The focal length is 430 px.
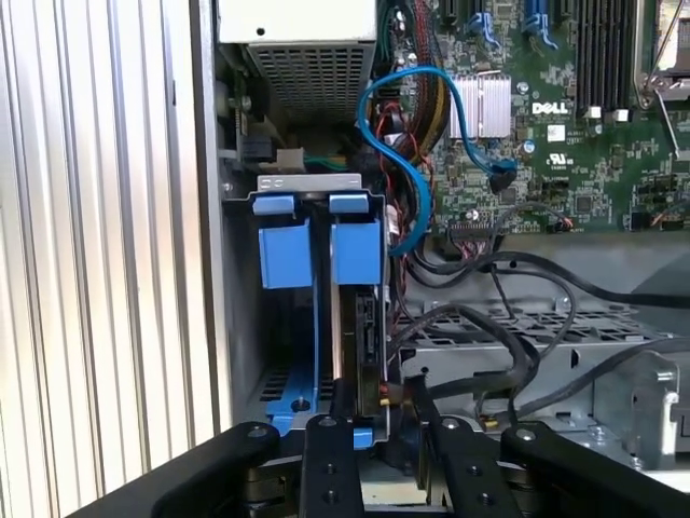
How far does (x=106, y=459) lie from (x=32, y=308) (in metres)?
0.133

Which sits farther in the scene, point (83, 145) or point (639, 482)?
point (83, 145)

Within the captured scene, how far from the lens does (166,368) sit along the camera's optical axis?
33.6 cm

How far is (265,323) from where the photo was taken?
0.914 ft

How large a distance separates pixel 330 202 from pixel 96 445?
0.301 meters

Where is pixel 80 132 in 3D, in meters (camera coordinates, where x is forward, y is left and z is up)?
(0.318, 0.199, 0.100)

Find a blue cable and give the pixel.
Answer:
(422, 198)

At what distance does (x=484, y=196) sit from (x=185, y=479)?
0.287 metres

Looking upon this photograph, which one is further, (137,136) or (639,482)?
(137,136)

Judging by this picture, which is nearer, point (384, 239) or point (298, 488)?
point (298, 488)

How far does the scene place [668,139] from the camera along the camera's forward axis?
1.049 ft

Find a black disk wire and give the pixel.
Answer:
(474,380)

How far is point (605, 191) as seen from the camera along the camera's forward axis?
1.061 ft

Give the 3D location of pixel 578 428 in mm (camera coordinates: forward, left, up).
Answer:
(240, -133, -93)

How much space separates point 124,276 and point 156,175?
0.270 ft

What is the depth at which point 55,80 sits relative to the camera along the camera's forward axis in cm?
31.4

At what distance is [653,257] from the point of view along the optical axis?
34.0 cm

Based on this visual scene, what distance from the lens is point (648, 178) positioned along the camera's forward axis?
32.3 centimetres

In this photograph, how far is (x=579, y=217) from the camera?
325mm
